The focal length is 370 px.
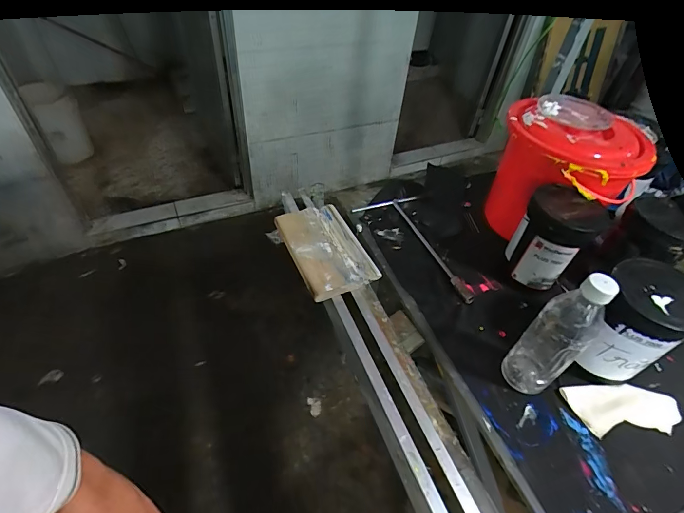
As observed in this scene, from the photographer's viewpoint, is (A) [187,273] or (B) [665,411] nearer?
(B) [665,411]

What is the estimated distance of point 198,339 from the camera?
4.622 ft

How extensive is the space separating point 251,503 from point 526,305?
978 mm

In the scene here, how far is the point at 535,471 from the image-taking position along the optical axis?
43.7 centimetres

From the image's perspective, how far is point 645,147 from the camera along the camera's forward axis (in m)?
0.561

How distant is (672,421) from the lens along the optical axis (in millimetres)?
473

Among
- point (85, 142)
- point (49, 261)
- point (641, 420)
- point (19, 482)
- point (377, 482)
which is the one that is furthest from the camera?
point (85, 142)

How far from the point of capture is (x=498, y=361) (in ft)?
1.748

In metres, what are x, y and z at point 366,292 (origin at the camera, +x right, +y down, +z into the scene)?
(0.040, 0.059, 0.605)

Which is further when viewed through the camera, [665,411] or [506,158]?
[506,158]

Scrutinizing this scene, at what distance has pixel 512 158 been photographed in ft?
2.019

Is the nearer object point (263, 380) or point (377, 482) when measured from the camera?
point (377, 482)

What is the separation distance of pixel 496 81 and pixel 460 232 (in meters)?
1.419

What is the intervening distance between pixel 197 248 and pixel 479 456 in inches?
53.94

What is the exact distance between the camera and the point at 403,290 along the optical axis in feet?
1.950

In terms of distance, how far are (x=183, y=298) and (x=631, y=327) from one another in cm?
150.2

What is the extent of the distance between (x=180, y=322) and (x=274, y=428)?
0.583 meters

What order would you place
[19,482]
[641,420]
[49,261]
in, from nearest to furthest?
[19,482], [641,420], [49,261]

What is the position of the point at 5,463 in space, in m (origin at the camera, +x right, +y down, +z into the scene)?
(-0.214, 0.132, 0.234)

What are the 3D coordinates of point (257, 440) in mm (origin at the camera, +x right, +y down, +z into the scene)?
(-263, 572, 1150)

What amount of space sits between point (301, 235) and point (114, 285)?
129.5 cm

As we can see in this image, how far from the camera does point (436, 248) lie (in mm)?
673

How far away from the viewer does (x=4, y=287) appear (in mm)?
1405
